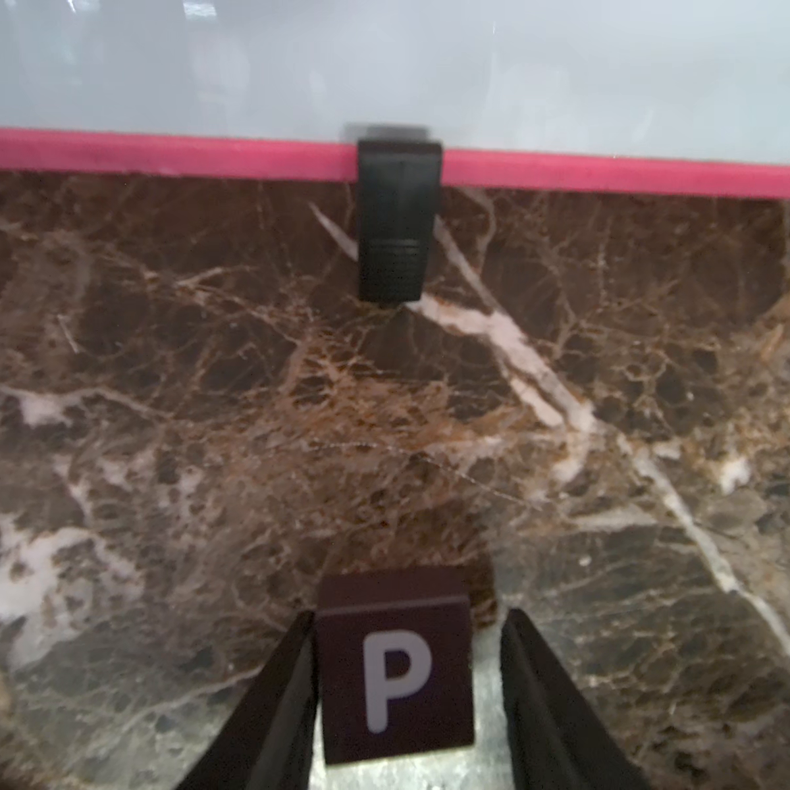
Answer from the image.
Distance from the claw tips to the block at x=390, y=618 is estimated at 14 millimeters.
